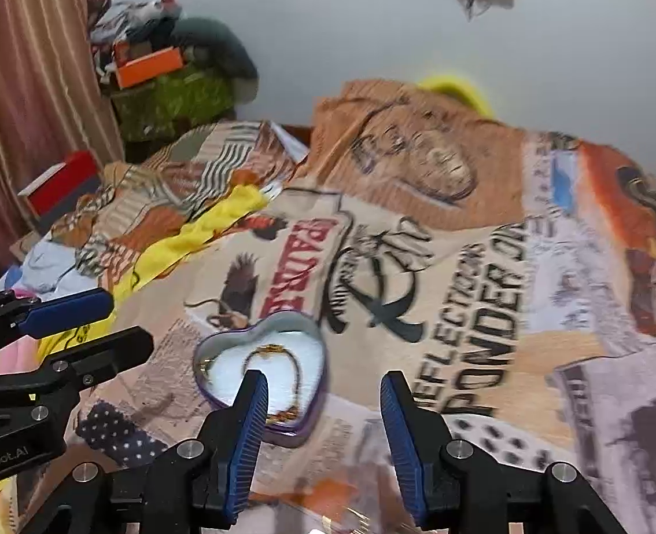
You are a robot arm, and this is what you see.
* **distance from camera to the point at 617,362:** 0.228 m.
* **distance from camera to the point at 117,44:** 1.177 m.
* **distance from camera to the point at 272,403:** 0.228 m.
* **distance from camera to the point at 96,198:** 0.805 m.
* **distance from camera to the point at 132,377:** 0.264 m.
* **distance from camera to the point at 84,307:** 0.162 m.
